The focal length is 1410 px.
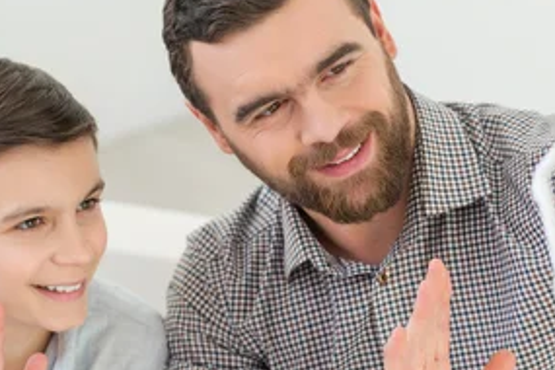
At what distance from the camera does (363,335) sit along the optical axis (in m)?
1.43

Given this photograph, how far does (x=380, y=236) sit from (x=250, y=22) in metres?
0.27

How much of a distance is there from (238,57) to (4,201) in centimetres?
26

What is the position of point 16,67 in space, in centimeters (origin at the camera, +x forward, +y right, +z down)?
(143, -26, -12)

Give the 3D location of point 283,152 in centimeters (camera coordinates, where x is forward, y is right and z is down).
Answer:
(135, 1, -3)

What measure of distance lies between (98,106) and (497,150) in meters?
2.32

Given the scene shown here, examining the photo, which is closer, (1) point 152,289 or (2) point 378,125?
(2) point 378,125

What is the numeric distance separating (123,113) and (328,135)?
7.94ft

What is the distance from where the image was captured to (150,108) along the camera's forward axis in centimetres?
377

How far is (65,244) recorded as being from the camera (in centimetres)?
136

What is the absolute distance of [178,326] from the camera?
1491mm

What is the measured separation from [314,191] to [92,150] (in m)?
0.23

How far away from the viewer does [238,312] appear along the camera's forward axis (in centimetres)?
148

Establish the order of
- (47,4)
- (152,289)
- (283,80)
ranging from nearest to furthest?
(283,80) → (152,289) → (47,4)

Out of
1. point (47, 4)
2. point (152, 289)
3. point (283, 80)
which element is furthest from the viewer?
point (47, 4)

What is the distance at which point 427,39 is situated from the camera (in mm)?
3298

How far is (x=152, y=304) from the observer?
1777 millimetres

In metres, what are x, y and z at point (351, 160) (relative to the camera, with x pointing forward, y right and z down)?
(1.34, 0.07, -0.02)

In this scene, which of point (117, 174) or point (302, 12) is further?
point (117, 174)

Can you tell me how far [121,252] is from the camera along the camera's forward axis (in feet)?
5.76

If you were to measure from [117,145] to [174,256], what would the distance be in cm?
199

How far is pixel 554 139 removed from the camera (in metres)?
1.40
